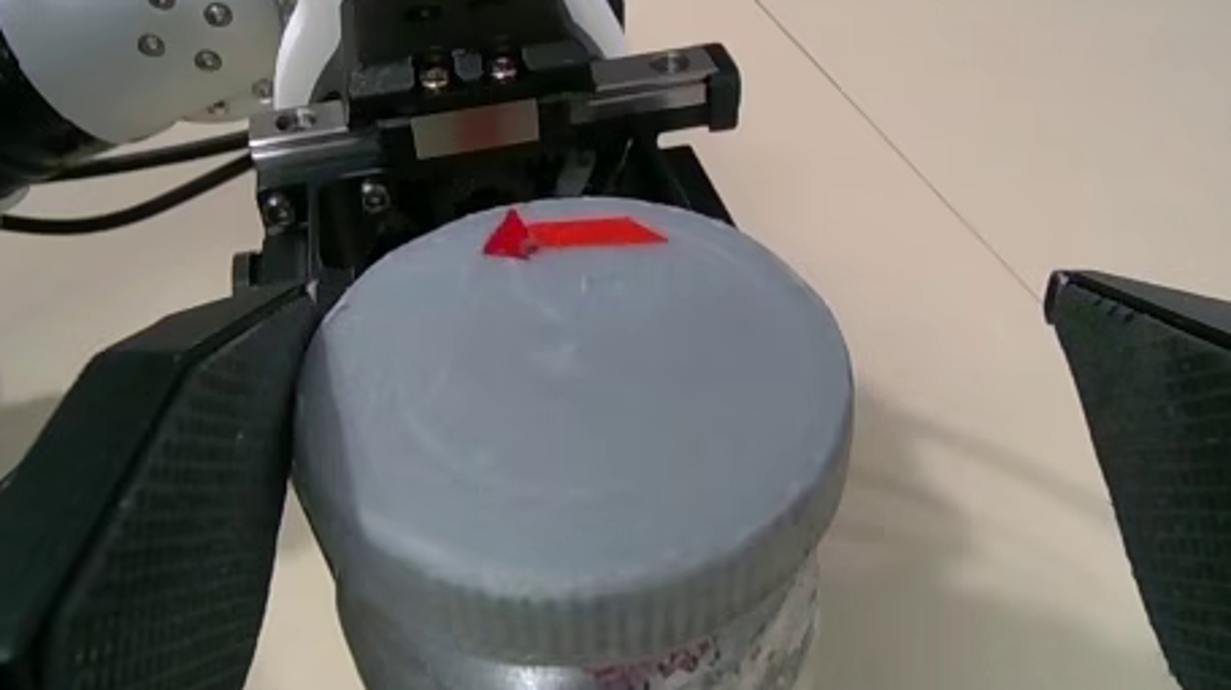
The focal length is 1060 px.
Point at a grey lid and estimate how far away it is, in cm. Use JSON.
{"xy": [574, 453], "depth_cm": 8.2}
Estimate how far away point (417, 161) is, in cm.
15.5
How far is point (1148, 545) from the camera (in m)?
0.086
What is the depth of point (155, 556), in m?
0.066
